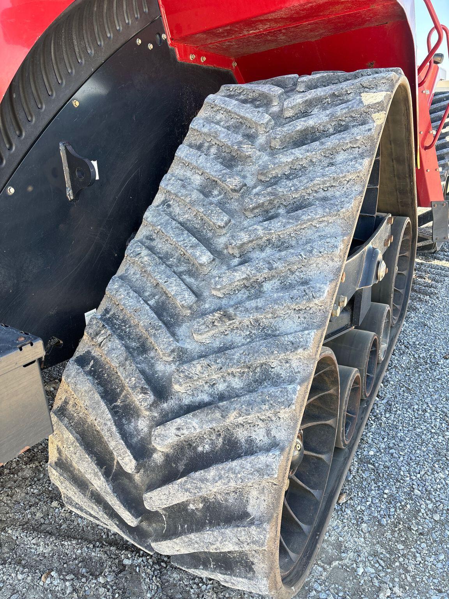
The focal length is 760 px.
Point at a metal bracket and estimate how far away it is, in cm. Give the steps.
Position in the image: (76, 171)
Opposite edges: (68, 141), (81, 190)
Span in pixels = √((81 - 68)² + (190 - 141)²) = 51 px
True span ≈ 17.0 cm
Depth = focal length × true span / span in pixels = 760 × 17.0 / 51 = 253.3 cm
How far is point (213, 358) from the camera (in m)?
2.151
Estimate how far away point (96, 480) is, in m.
2.189
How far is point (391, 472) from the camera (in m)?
3.059
